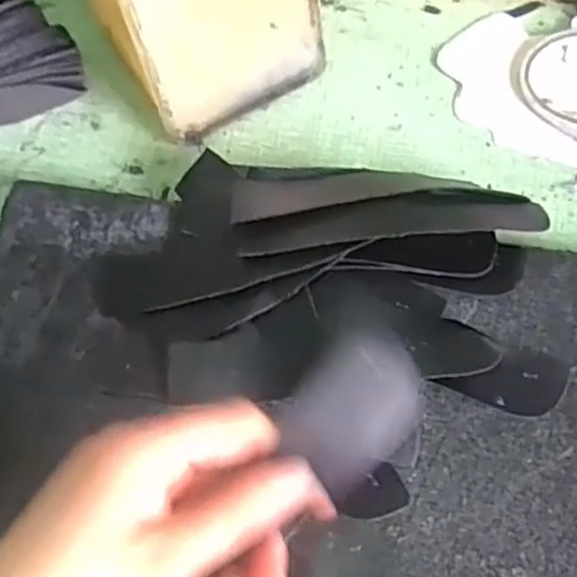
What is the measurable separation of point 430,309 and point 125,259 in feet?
0.551

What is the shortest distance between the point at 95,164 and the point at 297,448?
26.8 centimetres

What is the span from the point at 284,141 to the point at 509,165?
0.145m

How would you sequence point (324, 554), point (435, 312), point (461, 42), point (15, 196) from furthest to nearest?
point (461, 42)
point (15, 196)
point (435, 312)
point (324, 554)

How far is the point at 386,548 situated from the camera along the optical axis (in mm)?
324

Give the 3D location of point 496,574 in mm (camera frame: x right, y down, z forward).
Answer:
(99, 137, 313)

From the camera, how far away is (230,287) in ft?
1.235

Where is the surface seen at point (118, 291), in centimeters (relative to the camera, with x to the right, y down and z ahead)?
(-8.8, 0.3, 39.1)

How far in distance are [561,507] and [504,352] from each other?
84 millimetres

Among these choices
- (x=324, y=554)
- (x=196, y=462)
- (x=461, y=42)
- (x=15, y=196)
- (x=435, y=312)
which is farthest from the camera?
(x=461, y=42)

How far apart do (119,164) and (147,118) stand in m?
0.036

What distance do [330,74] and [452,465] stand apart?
0.274 metres

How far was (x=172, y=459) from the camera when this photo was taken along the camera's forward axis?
0.247m

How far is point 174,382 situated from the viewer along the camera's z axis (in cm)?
36.3

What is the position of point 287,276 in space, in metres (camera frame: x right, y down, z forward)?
(0.001, -0.006, 0.374)

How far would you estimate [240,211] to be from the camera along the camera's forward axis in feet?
1.273

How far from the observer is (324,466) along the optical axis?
0.264 m

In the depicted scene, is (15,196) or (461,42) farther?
(461,42)

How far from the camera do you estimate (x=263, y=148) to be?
45.6 cm

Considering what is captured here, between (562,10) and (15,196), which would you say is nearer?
(15,196)

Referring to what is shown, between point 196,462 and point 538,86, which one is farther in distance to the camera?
point 538,86

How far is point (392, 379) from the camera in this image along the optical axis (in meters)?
0.272

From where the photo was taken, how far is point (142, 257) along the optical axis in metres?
0.398
